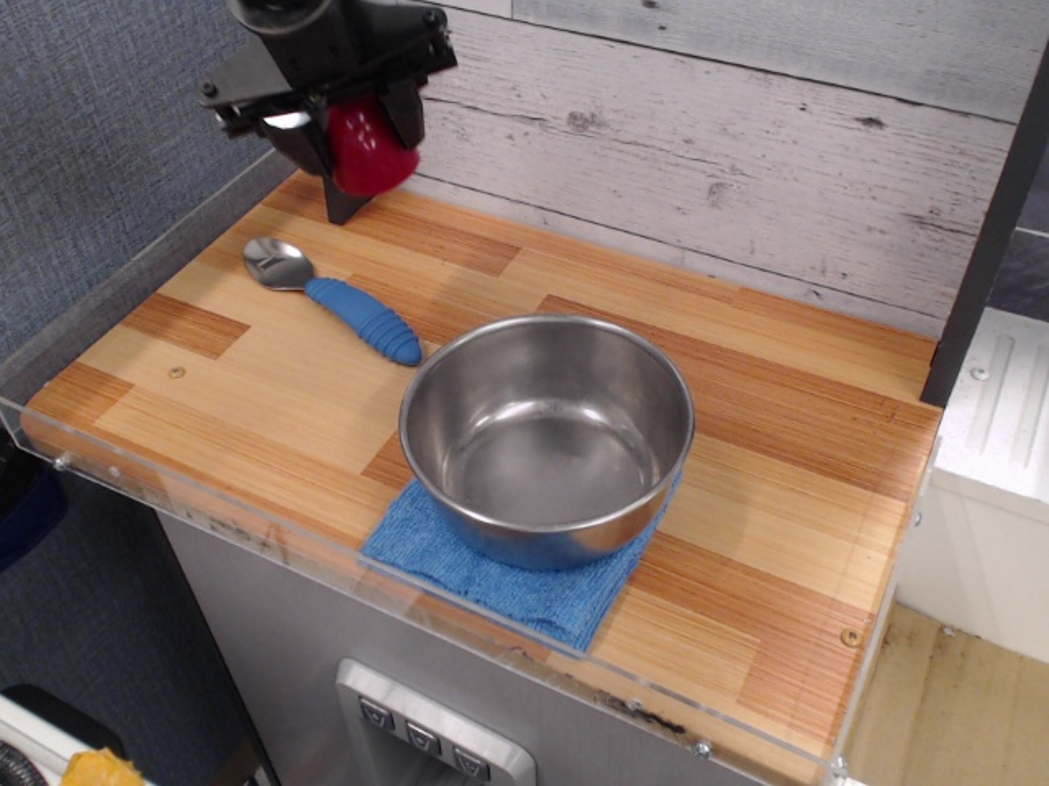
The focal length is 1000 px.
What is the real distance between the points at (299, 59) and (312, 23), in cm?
3.0
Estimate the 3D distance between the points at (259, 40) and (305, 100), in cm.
2.9
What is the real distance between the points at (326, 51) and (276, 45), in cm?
2.0
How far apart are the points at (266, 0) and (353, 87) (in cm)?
7.1
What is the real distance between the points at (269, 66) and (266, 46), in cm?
0.9
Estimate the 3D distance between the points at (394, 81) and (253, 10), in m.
0.07
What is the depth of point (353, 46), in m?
0.38
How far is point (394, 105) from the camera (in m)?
0.41
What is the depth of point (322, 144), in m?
0.44
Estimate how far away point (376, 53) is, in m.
0.39
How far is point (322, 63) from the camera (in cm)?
38.0
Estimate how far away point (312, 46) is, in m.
0.37
